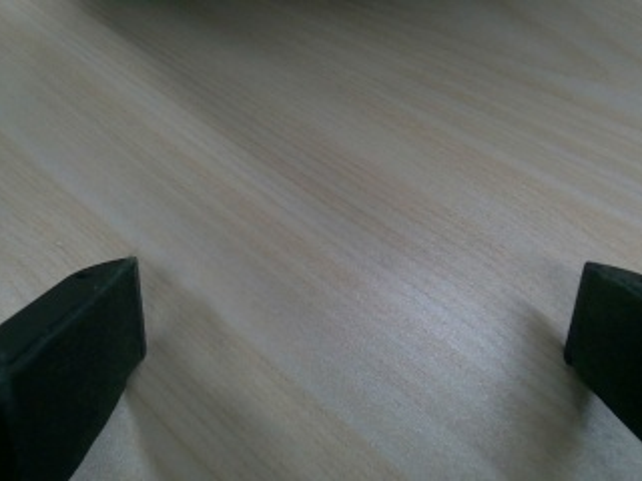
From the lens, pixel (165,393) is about 9.4 cm away.
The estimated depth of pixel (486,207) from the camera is 11.7 cm.
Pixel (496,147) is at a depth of 12.6 cm.
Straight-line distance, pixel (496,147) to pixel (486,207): 2.1 cm.
